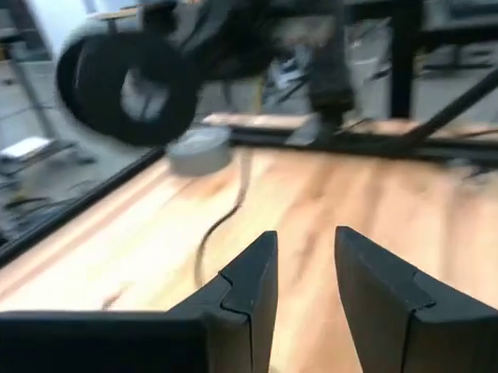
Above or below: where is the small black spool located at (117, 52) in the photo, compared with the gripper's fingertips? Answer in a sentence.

In the photo, the small black spool located at (117, 52) is above the gripper's fingertips.

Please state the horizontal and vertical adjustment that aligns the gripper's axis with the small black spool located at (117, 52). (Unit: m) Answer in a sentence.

I'd say 0.085 meters left and 0.061 meters up.

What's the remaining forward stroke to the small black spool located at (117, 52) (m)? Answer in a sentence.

It's 0.078 meters.

